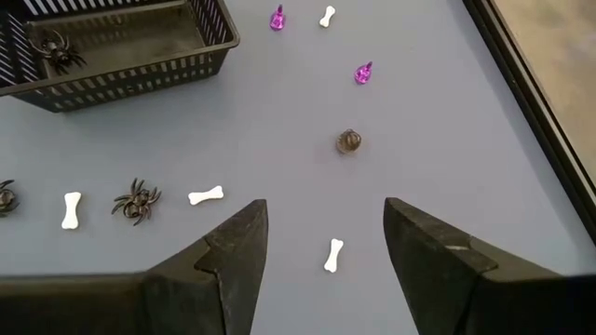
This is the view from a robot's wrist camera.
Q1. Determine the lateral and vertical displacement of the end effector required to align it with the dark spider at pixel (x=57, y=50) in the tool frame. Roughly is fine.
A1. The in-plane displacement from the gripper axis to the dark spider at pixel (x=57, y=50) amounts to 20 cm left and 6 cm up.

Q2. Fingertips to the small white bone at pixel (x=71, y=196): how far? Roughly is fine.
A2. Around 19 cm to the small white bone at pixel (x=71, y=196).

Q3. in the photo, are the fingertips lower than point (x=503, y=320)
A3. No.

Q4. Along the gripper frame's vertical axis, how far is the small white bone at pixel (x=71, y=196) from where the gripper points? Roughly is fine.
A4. The up/down move of the end effector in its own frame that lines it up with the small white bone at pixel (x=71, y=196) is 4 cm down.

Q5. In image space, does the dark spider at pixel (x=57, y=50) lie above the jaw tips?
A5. Yes.

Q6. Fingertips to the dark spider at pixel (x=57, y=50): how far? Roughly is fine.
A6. Around 26 cm to the dark spider at pixel (x=57, y=50).

